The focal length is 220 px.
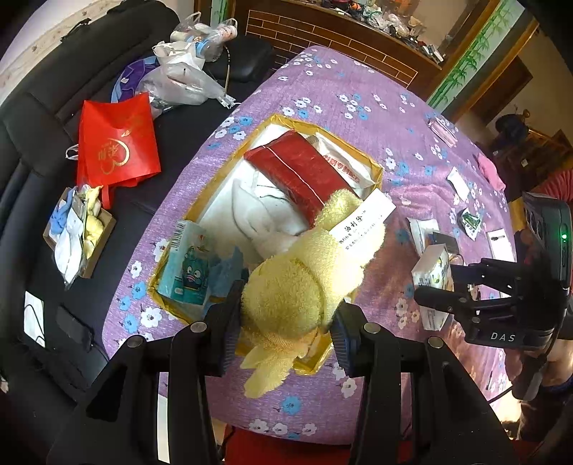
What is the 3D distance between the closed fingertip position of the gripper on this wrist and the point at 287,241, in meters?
0.133

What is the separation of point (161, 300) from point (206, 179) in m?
0.161

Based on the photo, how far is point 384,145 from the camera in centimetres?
38.4

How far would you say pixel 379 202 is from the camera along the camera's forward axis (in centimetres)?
9.6

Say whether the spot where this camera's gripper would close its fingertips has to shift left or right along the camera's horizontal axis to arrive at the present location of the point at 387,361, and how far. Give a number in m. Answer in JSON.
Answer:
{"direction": "right", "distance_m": 0.035}

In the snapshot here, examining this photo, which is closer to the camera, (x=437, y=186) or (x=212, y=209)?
(x=212, y=209)

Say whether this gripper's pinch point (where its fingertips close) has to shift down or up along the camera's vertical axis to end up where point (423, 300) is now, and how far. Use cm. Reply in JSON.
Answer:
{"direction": "down", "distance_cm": 2.3}

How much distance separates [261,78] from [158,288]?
1.138 meters

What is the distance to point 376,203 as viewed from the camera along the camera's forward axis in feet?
0.315

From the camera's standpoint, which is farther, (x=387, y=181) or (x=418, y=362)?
(x=387, y=181)

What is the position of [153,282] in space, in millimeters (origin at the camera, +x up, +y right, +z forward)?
(-46, -124, 180)

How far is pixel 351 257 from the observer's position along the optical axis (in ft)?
0.303

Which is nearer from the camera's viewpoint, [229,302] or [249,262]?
[229,302]

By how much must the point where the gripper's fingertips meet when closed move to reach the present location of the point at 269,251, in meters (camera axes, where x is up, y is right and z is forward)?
(0.014, -0.017, 0.125)

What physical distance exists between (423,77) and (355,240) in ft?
4.343

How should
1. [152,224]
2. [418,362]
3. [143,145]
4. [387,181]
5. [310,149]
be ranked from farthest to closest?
[143,145], [387,181], [310,149], [152,224], [418,362]

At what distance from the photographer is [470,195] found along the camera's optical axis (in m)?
0.422

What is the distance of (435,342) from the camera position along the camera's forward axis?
6.3 cm

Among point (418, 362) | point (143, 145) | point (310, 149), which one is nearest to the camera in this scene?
point (418, 362)

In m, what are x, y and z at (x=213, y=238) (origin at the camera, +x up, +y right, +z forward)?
(-0.005, -0.081, 0.245)

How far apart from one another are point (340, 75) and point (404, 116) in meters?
0.199

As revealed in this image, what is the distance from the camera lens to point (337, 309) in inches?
3.66

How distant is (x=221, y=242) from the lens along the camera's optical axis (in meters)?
0.246

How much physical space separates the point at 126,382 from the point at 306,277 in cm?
8.1

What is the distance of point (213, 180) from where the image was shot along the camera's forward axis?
23.2cm

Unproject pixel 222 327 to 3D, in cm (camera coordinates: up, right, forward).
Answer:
(-3.7, -2.4, 7.9)

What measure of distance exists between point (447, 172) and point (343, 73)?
0.372m
